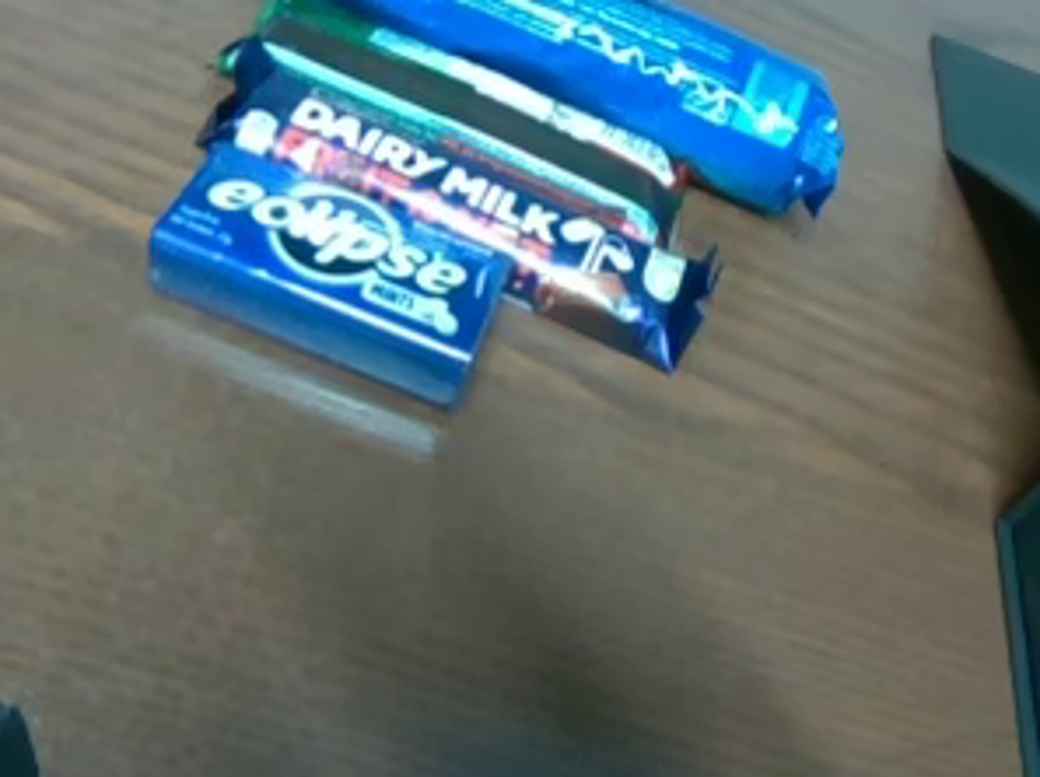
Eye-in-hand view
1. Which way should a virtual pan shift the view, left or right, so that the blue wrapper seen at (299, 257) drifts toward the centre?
left
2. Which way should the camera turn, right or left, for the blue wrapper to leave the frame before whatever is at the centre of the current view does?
right
